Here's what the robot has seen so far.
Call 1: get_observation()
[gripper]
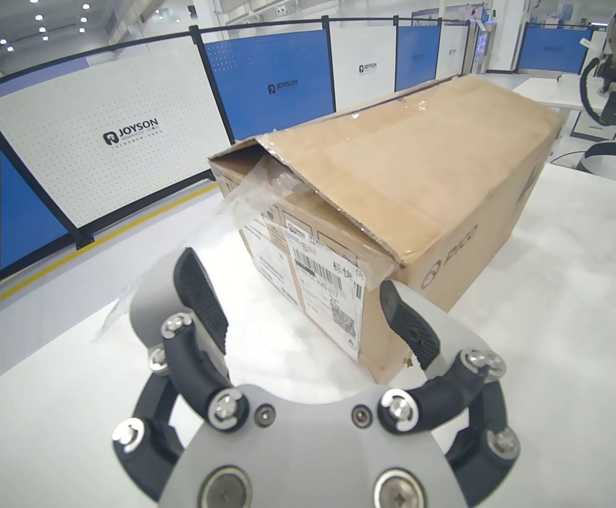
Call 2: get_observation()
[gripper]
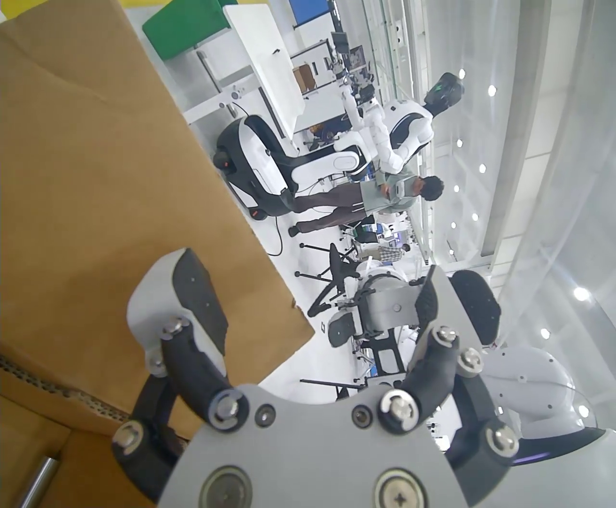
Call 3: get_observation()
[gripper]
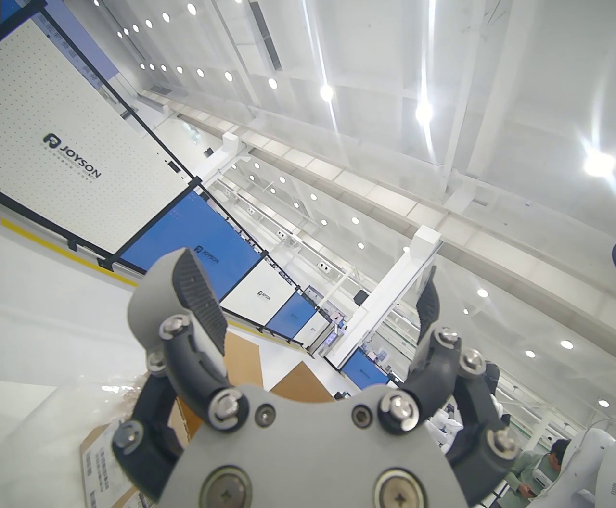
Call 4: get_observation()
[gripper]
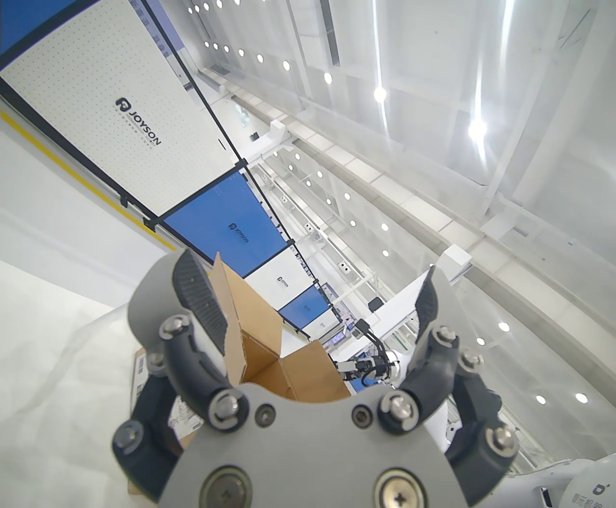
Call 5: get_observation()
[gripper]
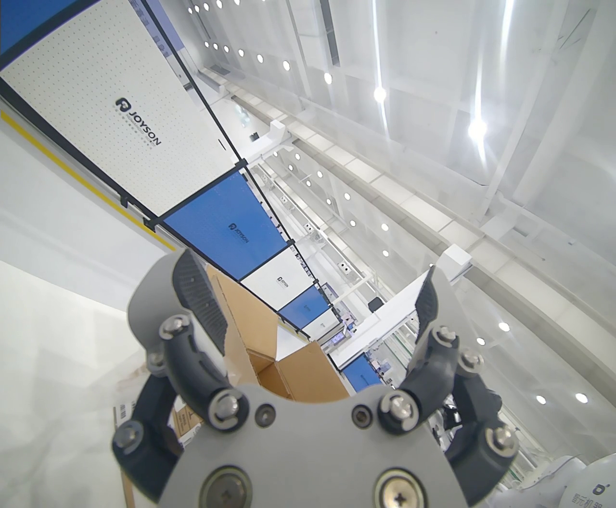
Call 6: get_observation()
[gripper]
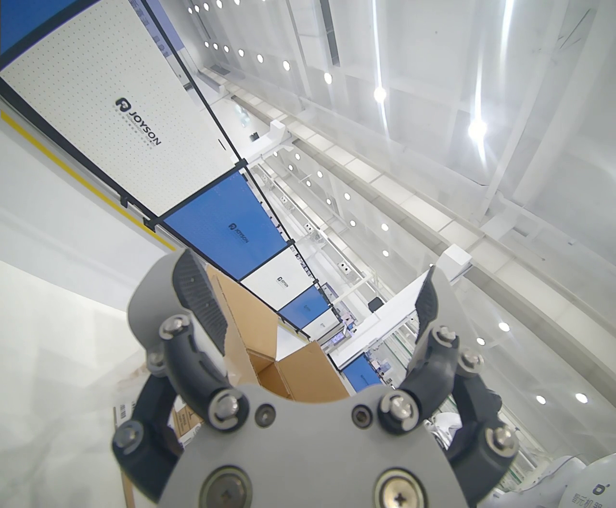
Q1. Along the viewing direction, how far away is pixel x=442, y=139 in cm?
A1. 716.5 centimeters

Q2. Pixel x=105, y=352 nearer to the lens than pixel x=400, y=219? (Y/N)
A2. Y

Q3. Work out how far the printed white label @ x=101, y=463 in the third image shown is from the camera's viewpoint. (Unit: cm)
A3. 27.0 centimeters

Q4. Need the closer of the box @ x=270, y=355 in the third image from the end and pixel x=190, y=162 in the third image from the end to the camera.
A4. The box @ x=270, y=355 in the third image from the end

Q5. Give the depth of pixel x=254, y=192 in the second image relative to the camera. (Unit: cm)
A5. 160.3 centimeters

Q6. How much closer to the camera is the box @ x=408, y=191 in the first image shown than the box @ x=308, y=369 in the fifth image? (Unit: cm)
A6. 41.4 centimeters

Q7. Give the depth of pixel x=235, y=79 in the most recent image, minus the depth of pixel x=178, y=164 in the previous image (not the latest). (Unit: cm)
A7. 934.5 centimeters

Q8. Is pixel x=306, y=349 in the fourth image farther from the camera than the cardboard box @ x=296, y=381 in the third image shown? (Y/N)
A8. Y

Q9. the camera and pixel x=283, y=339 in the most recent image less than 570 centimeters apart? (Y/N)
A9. Y

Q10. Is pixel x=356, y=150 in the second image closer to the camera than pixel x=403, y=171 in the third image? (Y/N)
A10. Y

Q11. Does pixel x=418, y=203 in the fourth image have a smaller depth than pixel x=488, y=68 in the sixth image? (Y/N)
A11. N

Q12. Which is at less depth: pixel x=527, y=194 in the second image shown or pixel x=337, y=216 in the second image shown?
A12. Pixel x=337, y=216 in the second image shown

